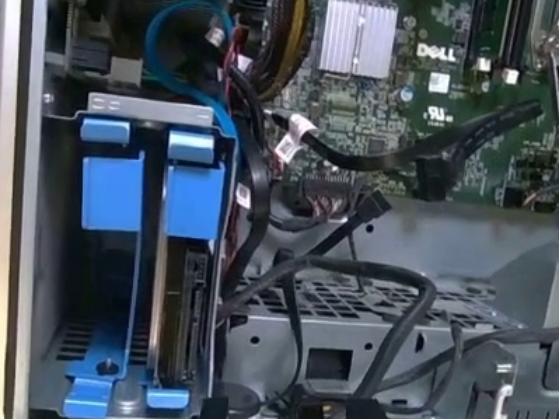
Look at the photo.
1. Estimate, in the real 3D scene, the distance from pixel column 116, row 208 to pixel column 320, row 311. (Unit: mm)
Around 142 mm, point to point.
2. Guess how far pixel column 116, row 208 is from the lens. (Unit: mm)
I'd estimate 197 mm.
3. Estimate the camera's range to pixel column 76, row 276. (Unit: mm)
312 mm.
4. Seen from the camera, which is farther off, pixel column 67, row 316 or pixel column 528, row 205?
Pixel column 528, row 205 is the more distant one.
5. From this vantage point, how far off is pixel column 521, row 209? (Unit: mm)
Pixel column 521, row 209 sits about 387 mm away.
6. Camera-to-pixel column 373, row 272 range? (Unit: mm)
Maybe 364 mm.
